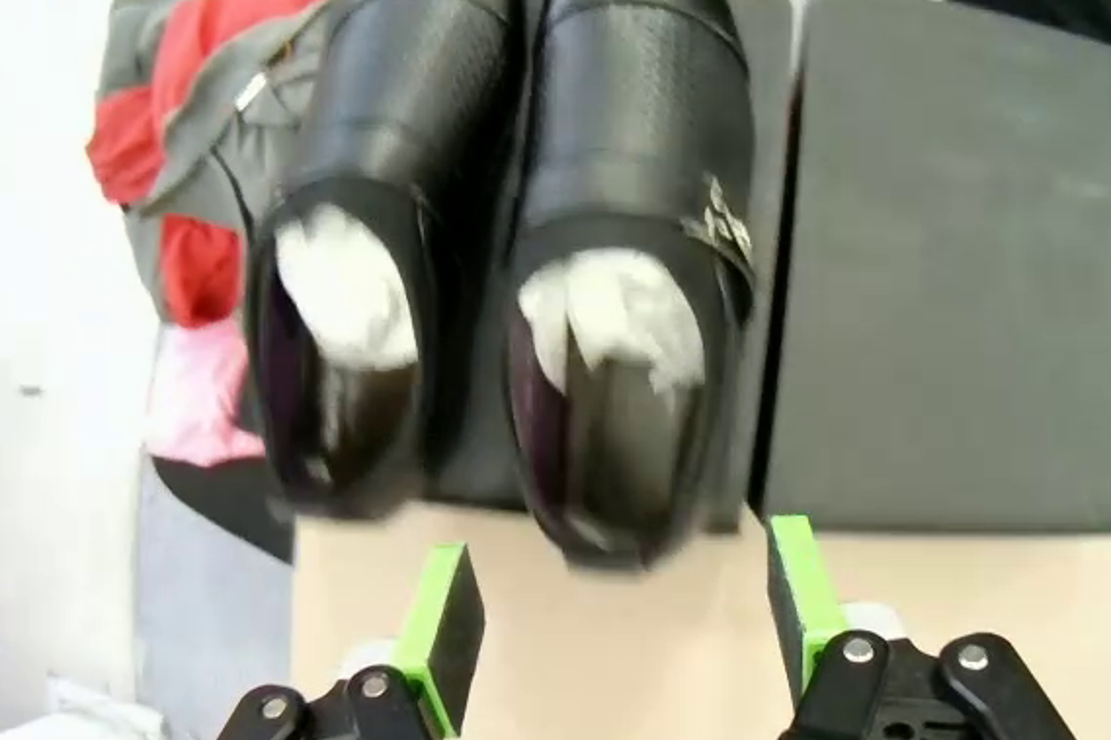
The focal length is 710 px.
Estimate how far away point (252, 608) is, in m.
1.27
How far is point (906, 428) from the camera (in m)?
0.30
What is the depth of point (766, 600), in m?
0.36
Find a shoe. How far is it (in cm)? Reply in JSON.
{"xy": [633, 250], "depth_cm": 19.9}
